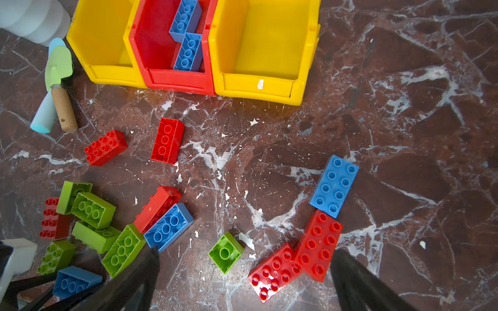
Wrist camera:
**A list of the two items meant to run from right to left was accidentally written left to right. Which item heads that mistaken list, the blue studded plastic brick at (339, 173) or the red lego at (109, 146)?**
the red lego

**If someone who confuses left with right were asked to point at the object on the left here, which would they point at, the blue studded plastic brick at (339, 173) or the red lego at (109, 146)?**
the blue studded plastic brick

